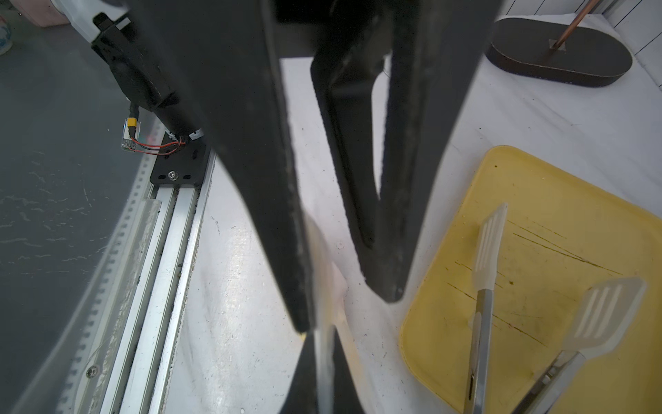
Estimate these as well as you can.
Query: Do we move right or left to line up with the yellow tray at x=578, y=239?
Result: Right.
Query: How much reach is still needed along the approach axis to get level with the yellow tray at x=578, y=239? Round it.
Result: About 17 cm.
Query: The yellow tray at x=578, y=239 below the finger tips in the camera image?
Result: No.
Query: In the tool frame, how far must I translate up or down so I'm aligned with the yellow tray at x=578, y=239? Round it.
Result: Down 7 cm.
